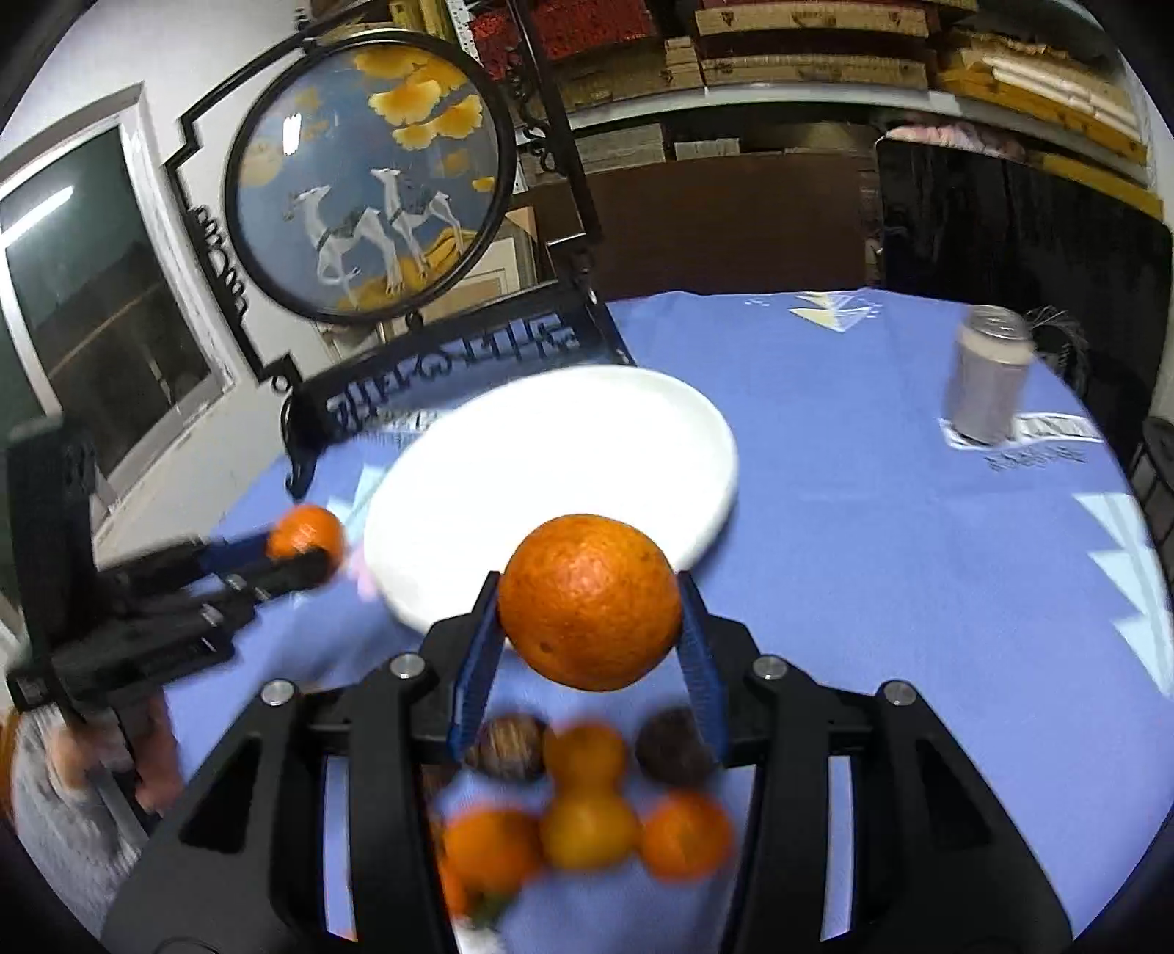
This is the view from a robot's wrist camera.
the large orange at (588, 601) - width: 4.4 centimeters
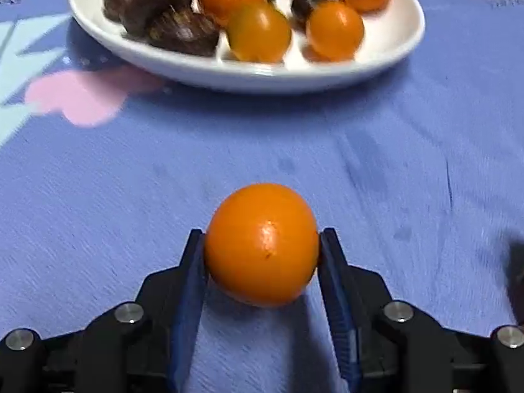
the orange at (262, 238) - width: 3.4 centimeters
